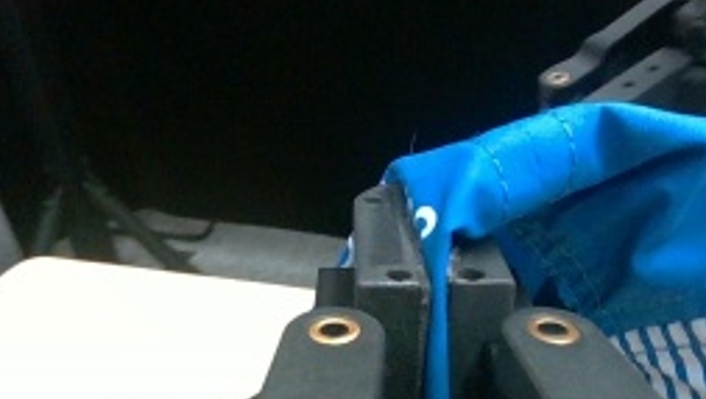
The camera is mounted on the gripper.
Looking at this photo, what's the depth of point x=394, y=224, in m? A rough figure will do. 0.10 m
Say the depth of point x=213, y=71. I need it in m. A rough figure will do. 1.39 m
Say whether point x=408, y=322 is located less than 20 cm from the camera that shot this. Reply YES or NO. YES
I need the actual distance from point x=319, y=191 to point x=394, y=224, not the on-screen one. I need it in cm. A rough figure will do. 139 cm
